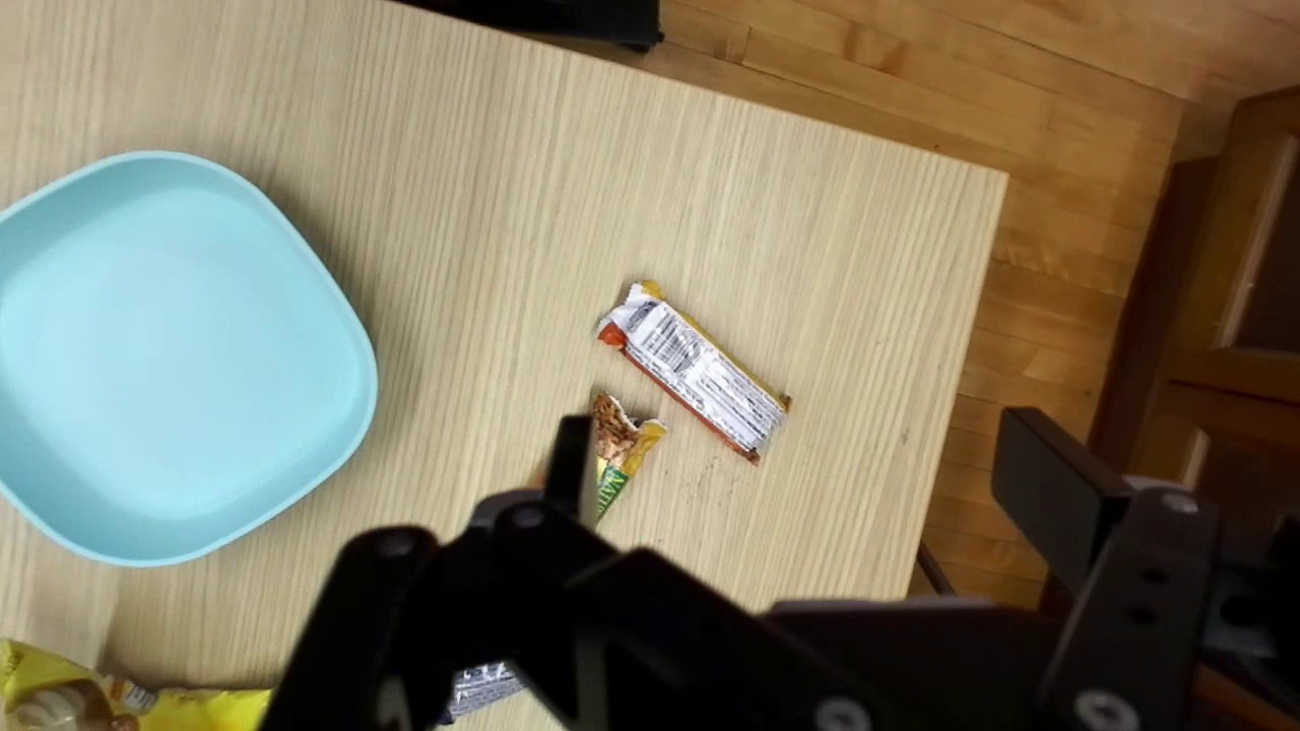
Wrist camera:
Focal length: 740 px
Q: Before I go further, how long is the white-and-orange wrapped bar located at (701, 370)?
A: 4.6 in
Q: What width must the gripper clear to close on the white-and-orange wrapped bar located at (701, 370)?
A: 1.5 in
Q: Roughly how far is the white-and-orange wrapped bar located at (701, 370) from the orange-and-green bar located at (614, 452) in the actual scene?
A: 2.6 in
